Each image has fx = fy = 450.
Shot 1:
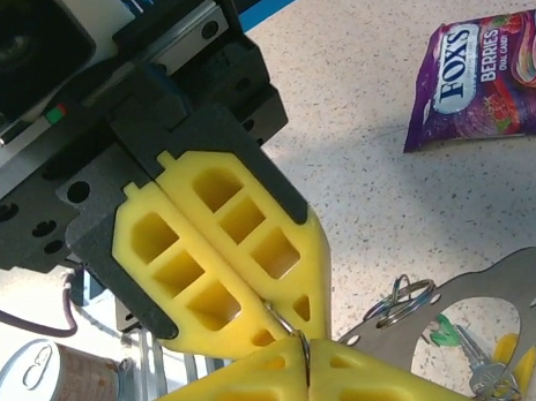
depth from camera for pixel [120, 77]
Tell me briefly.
In camera coordinates, pixel [120, 77] has a depth of 124 millimetres.
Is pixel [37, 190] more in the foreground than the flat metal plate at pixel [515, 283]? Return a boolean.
True
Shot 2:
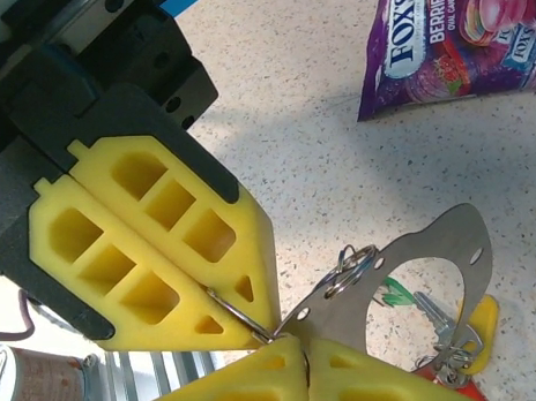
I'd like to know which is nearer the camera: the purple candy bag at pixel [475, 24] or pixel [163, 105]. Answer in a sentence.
Looking at the purple candy bag at pixel [475, 24] and pixel [163, 105], what sits nearer the lens is pixel [163, 105].
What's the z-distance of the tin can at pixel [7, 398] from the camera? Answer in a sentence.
From where the picture was taken, the tin can at pixel [7, 398] is about 321 millimetres away.
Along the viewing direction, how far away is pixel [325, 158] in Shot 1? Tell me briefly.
Pixel [325, 158] in Shot 1 sits 413 millimetres from the camera.
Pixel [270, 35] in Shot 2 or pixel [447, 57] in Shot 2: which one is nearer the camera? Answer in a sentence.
Checking pixel [270, 35] in Shot 2 against pixel [447, 57] in Shot 2, the one with less depth is pixel [447, 57] in Shot 2.
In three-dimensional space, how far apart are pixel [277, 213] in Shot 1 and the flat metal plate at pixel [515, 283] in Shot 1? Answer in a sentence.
The distance from pixel [277, 213] in Shot 1 to the flat metal plate at pixel [515, 283] in Shot 1 is 90 millimetres.
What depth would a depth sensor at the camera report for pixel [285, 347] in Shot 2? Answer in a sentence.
From the lens, pixel [285, 347] in Shot 2 is about 86 millimetres away.
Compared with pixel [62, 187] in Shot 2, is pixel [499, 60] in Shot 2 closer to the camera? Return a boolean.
False
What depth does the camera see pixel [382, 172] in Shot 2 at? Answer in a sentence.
From the lens, pixel [382, 172] in Shot 2 is about 335 millimetres away.
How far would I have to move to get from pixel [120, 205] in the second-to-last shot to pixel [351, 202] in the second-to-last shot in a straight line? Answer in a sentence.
The vector from pixel [120, 205] in the second-to-last shot to pixel [351, 202] in the second-to-last shot has a length of 279 millimetres.
